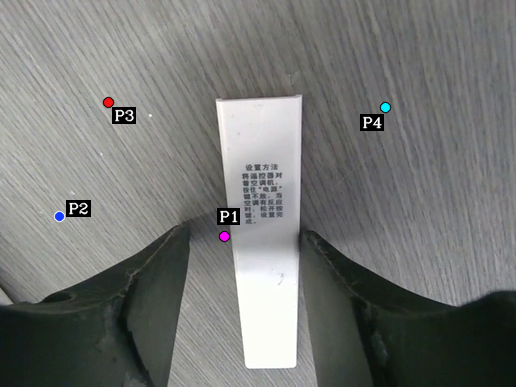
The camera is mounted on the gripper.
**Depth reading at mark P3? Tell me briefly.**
I'd estimate 121 millimetres.

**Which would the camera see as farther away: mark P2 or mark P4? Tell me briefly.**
Mark P2 is the more distant one.

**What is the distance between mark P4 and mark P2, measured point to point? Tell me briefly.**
It's about 138 millimetres.

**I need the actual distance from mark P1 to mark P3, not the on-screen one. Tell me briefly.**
Just about 70 millimetres.

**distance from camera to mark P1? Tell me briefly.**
Mark P1 sits about 152 millimetres away.

